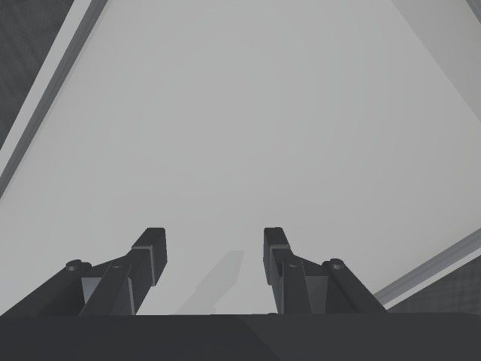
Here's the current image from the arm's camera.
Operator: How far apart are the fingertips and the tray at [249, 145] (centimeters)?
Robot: About 5.1 cm.
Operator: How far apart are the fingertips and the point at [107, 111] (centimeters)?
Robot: About 7.9 cm.
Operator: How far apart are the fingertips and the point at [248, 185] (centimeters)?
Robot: About 3.4 cm.
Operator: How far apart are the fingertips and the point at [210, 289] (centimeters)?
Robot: About 5.4 cm.
